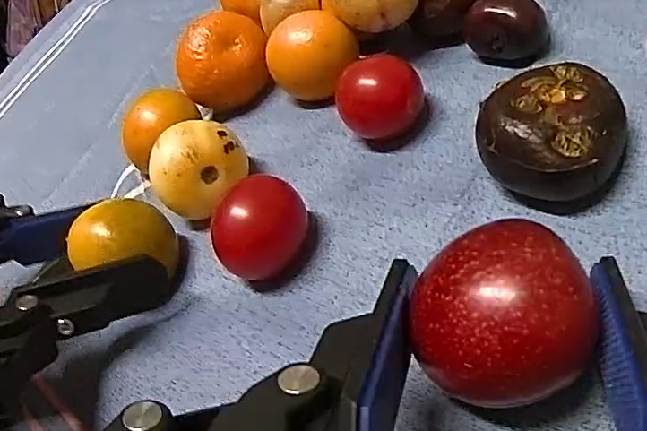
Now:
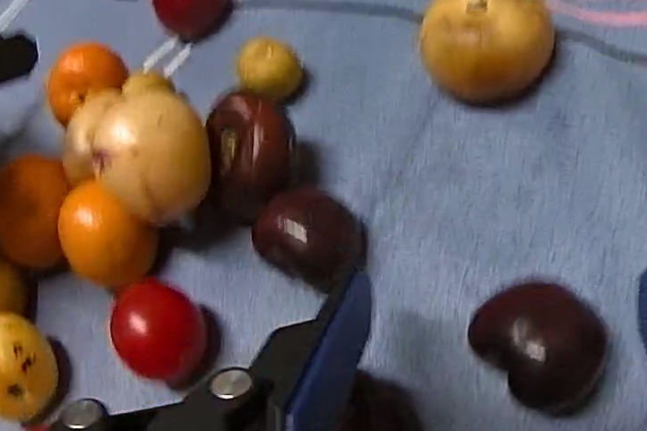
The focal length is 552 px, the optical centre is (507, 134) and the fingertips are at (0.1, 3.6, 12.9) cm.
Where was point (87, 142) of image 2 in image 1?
out of view
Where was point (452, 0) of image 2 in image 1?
out of view
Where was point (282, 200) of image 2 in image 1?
[484, 0]
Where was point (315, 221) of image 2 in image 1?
[518, 5]
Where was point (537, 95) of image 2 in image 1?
out of view
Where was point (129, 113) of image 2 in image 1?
out of view
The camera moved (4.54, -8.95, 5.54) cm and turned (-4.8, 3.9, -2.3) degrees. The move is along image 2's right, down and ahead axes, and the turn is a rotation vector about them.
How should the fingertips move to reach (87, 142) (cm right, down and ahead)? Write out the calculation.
Same point in image 1: out of view, so can't triangulate
Depth ≈ 15.9 cm
Right of the camera ≈ -15.4 cm
Down from the camera ≈ 0.3 cm
Offset = (right, down, depth) - fingertips = (-15.4, 0.3, 15.9) - (0.1, 3.6, 12.9) = (-15.5, -3.3, 3.0) cm
Is that point where the fingertips would close? no
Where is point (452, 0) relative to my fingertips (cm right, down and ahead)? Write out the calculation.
Same point in image 1: out of view, so can't triangulate
Depth ≈ 18.2 cm
Right of the camera = (x - centre x) * depth / focal length = (452 - 507) * 18.2 / 552 = -1.8 cm
Down from the camera = (y - centre y) * depth / focal length = (0 - 134) * 18.2 / 552 = -4.4 cm
Offset = (right, down, depth) - fingertips = (-1.8, -4.4, 18.2) - (0.1, 3.6, 12.9) = (-1.9, -8.0, 5.3) cm
Is that point where the fingertips would close? no
